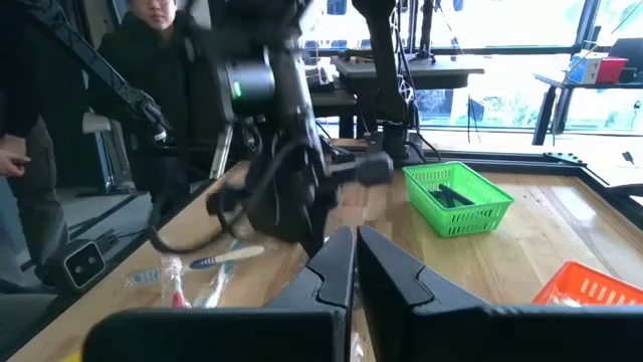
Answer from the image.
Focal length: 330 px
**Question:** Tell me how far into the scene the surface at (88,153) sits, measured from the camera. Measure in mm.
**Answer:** Approximately 2322 millimetres.

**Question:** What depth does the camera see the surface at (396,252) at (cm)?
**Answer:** Approximately 8.2 centimetres.

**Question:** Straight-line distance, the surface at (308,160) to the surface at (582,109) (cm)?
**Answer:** Approximately 363.5 centimetres.

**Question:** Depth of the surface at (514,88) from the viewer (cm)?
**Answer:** Approximately 309.9 centimetres.

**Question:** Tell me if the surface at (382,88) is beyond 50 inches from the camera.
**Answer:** No.

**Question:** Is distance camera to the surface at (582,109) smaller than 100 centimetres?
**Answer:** No.

